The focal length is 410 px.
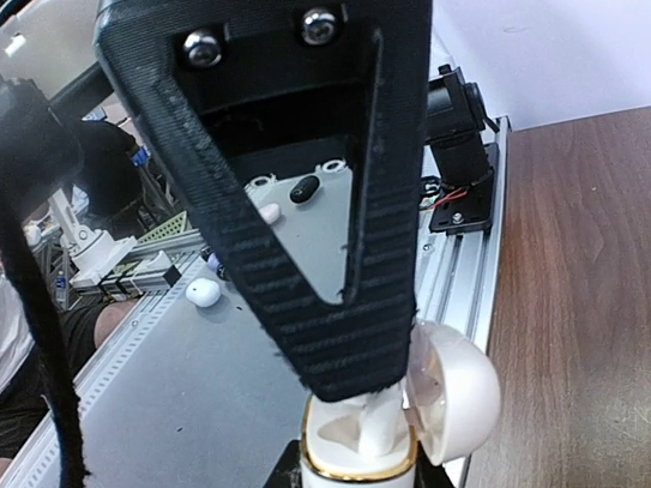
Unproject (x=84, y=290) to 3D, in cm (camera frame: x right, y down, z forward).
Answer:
(-55.8, 10.8, 82.5)

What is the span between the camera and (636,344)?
0.688ft

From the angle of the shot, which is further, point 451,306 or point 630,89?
point 630,89

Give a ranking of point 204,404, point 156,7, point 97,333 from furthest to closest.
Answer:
point 97,333
point 204,404
point 156,7

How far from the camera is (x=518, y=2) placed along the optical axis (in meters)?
0.473

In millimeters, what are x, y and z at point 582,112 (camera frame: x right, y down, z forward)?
(394, -205, 518)

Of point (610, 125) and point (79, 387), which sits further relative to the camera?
point (79, 387)

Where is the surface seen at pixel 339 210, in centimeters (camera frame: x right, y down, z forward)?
(2.0, -4.8, 57.7)

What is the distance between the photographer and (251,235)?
60 millimetres

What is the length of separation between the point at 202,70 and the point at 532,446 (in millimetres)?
248

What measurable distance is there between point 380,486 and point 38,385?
37.09 inches

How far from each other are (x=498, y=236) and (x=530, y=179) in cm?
11.1

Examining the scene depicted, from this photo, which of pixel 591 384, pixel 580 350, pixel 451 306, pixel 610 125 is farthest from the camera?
pixel 610 125

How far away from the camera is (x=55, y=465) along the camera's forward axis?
1.222 ft

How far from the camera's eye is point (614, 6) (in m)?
0.408

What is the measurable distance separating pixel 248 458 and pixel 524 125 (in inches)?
23.70

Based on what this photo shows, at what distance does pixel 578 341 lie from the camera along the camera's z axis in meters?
0.239

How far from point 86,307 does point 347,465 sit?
2.893 ft

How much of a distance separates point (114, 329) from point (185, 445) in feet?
1.400

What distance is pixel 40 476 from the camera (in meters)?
0.367

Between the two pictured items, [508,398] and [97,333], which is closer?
[508,398]

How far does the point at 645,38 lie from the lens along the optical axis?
0.410 meters

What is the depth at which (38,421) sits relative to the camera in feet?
2.160
